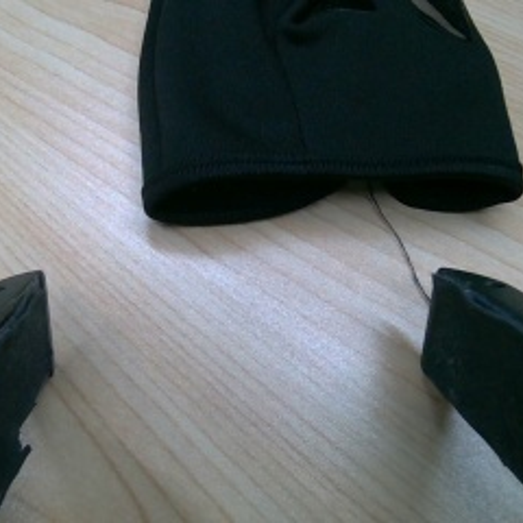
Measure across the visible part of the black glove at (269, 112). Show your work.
Real span ≈ 9.2 cm
Edge pixels: (140, 112), (506, 112)
Span in the image = 506 - 140 = 366 px
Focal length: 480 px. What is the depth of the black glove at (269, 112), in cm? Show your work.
Depth = focal length × real span / span in the image = 480 × 9.2 / 366 = 12.1 cm
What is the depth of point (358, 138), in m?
0.112
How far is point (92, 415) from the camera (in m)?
0.096
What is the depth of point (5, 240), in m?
0.116
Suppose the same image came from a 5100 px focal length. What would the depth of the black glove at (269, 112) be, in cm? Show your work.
Depth = focal length × real span / span in the image = 5100 × 9.2 / 366 = 128.2 cm
